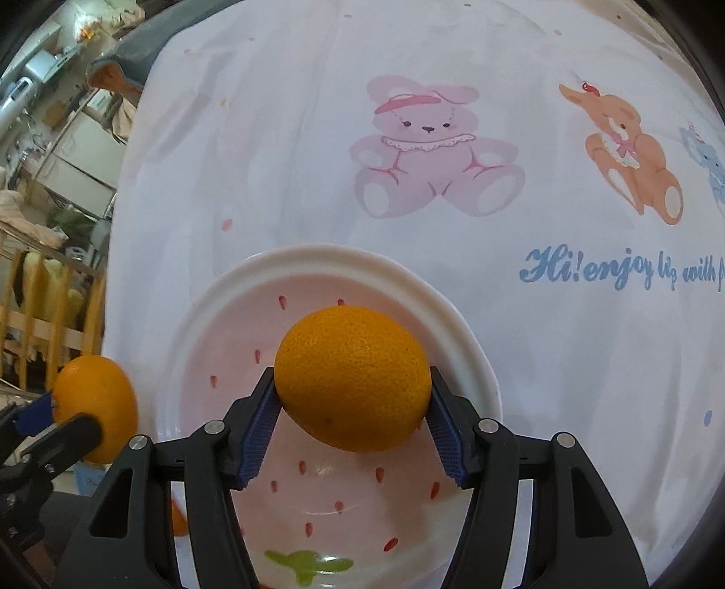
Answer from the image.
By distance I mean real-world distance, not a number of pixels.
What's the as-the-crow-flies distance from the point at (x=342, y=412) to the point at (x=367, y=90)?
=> Just about 235 mm.
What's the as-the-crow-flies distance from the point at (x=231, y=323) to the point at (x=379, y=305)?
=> Just about 92 mm.
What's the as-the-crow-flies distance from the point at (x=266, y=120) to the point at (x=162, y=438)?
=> Just about 268 mm.
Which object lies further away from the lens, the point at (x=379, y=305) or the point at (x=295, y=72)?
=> Probably the point at (x=295, y=72).
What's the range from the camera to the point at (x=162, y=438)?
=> 136 mm.
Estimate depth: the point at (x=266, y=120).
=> Roughly 208 mm.
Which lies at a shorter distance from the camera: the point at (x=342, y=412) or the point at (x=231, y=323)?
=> The point at (x=342, y=412) is closest.
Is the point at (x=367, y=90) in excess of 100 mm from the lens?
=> yes
